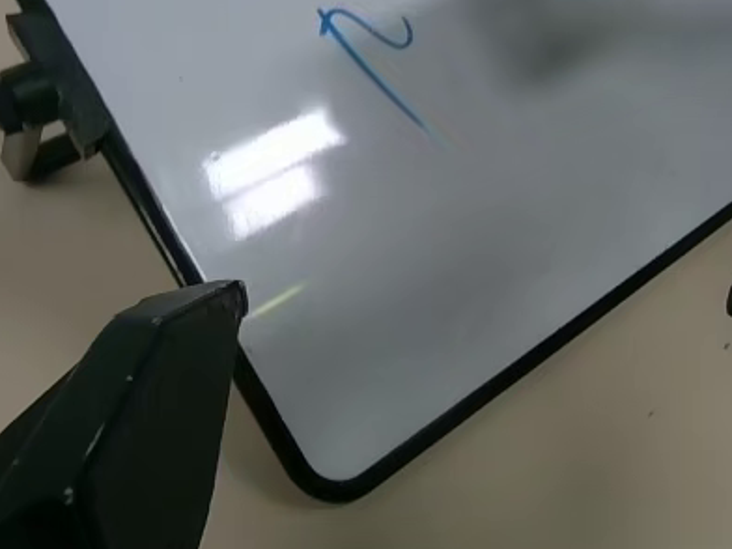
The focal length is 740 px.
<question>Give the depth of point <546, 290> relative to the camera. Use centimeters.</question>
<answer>The camera is 21.8 cm from point <546, 290>.</answer>
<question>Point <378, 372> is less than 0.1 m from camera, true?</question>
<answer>No.</answer>
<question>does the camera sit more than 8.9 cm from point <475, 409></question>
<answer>Yes.</answer>
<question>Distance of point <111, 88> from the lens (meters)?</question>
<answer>Approximately 0.183 m.</answer>
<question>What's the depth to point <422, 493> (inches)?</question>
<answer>That's 7.8 in.</answer>
